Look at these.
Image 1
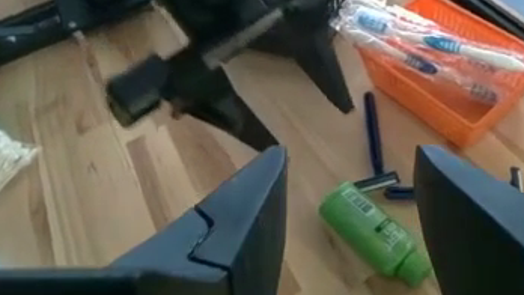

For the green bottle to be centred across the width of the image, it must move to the left.
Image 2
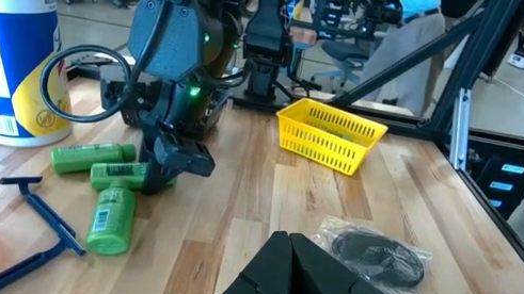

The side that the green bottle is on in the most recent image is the left.
